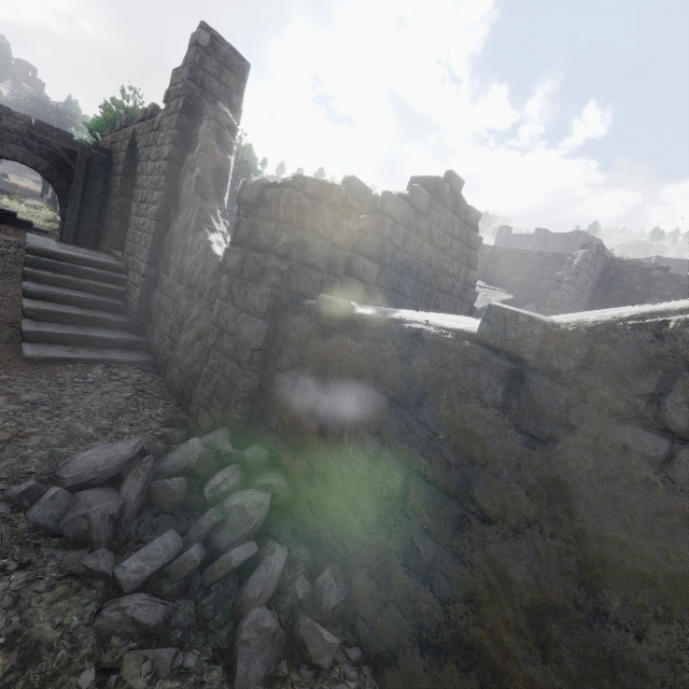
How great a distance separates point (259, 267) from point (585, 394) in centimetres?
396

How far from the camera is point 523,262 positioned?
2145 centimetres

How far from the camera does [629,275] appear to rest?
17.8 metres

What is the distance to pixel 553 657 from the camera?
238 cm

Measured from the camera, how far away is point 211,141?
7.58m

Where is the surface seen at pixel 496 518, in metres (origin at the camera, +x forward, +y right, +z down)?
(2.73, 1.21, 1.38)

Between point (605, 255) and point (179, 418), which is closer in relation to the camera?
point (179, 418)

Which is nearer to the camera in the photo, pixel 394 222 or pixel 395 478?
pixel 395 478

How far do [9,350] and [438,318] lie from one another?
26.9 ft

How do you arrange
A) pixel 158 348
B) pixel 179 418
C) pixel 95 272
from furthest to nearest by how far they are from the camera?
pixel 95 272 → pixel 158 348 → pixel 179 418

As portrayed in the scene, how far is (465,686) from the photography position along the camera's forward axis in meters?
2.71

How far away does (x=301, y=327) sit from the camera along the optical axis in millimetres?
4523

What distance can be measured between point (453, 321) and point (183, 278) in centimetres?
635

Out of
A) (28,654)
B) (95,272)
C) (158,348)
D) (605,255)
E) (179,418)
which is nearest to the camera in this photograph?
(28,654)

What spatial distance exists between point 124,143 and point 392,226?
11.8 m

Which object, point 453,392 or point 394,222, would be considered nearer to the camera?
point 453,392

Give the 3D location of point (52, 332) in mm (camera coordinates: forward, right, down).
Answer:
(7363, -6247, -265)

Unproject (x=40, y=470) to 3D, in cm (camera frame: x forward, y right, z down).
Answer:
(433, -382, 159)

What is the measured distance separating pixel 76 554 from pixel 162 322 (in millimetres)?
5740

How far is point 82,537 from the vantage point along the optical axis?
3.61m

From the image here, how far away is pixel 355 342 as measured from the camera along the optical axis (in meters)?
3.91

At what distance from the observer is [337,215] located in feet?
16.5

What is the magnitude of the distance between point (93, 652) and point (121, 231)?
13679mm
